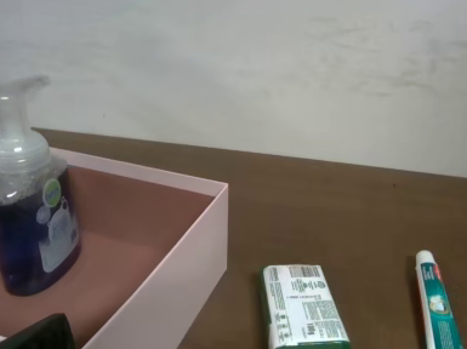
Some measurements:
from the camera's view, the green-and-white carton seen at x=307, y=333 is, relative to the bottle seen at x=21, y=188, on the right.
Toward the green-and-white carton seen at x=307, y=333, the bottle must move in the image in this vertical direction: down.
